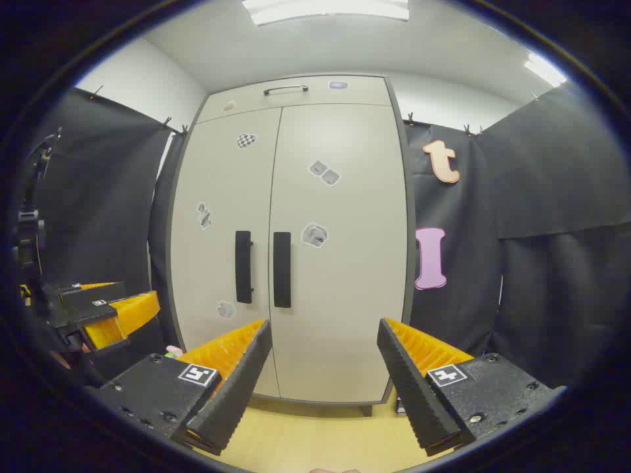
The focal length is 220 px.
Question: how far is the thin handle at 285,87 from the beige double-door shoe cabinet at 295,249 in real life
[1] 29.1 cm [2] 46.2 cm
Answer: [2]

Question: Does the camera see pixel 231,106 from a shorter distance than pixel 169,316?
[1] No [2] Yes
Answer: [2]

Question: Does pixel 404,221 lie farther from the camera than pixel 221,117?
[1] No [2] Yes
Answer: [1]

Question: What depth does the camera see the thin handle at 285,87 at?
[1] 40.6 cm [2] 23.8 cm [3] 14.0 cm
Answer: [1]

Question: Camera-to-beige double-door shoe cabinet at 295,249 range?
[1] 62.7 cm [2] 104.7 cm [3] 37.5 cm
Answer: [3]

